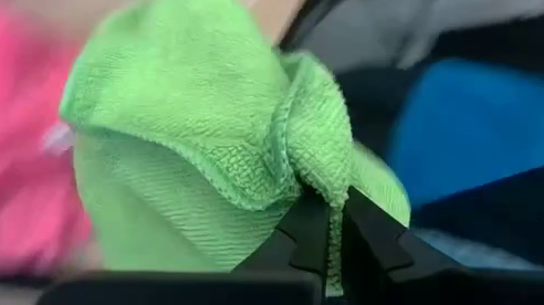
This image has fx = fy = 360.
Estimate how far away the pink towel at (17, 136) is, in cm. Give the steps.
Real span ≈ 19.6 cm
Edge pixels: (17, 19), (17, 272)
Span in pixels = 272 - 19 = 253 px
Distance from the camera = focal length * real span / span in pixels = 360 * 19.6 / 253 = 27.9 cm
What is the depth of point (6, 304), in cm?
28.4
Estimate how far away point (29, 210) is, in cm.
27.4
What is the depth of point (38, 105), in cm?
27.9
